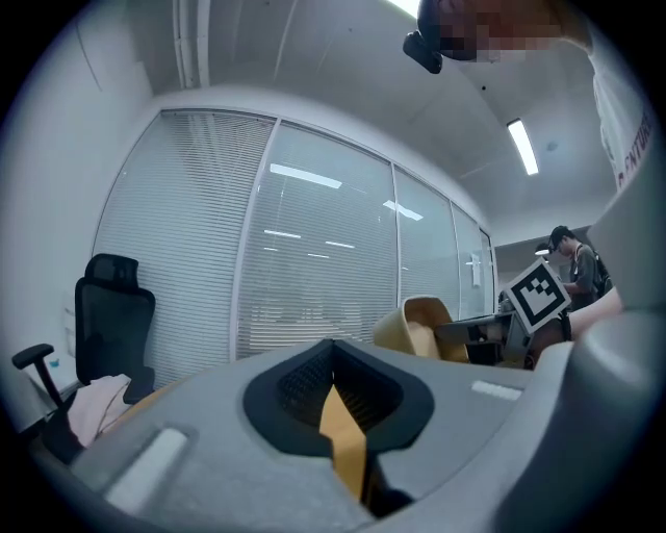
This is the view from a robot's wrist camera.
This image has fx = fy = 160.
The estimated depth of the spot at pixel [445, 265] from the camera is 1.548 m.
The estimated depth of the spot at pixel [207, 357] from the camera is 0.641 m.
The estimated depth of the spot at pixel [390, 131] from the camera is 1.554 m.
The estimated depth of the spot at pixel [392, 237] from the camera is 1.247 m.
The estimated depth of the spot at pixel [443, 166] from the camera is 2.039 m.
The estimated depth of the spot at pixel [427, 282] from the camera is 1.361 m.
